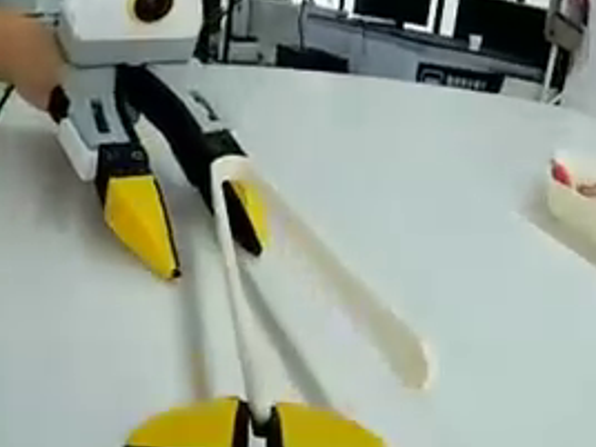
**Question:** Could you estimate how far pixel 165,321 is from the camera?
**Answer:** Around 0.172 m.

**Question:** Estimate the distance between the camera and pixel 570,32.
**Answer:** 2.035 m.

**Question:** Which of pixel 485,123 and pixel 472,321 is the camera farther from?
**Answer:** The more distant is pixel 485,123.

**Question:** What's the length of the vector from pixel 490,439 to pixel 190,187?
**Answer:** Approximately 0.214 m.

